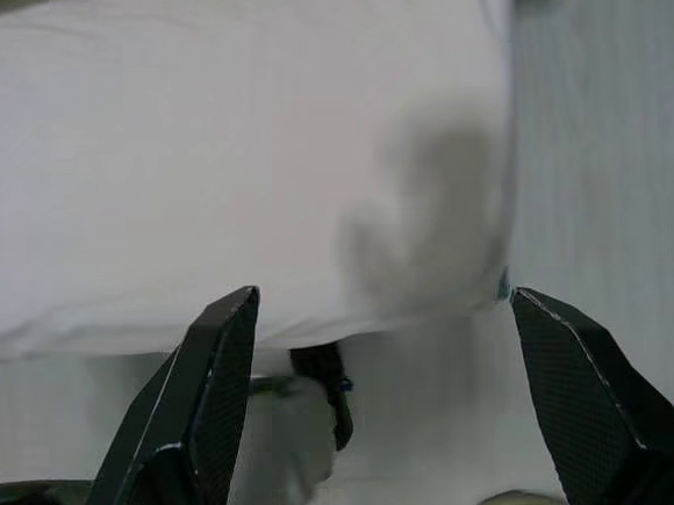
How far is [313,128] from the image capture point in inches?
12.67

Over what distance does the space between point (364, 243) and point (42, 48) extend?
0.862 ft

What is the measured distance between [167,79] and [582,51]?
633 millimetres

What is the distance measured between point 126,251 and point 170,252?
0.031 metres

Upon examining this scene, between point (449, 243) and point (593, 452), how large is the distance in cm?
25.6

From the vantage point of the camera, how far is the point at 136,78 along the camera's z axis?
1.067 feet

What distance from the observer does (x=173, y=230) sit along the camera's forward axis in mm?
328

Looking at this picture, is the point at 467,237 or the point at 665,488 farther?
the point at 467,237

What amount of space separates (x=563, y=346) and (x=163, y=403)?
7.2 cm

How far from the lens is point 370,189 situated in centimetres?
32.3

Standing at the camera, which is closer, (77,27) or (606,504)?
(606,504)

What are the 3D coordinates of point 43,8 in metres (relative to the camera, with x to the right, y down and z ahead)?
(-0.206, -0.172, 0.330)

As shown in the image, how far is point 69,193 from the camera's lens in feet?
1.068

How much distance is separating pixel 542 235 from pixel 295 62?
1.623 feet

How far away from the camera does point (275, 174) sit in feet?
1.062

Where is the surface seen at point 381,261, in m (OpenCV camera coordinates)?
(0.031, 0.006, 0.329)

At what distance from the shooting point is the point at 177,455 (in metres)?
0.068

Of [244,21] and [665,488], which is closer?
[665,488]

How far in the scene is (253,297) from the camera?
0.365 ft

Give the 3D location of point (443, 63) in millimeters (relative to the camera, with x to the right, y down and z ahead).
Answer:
(73, -130, 318)

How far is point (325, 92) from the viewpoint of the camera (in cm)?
32.1
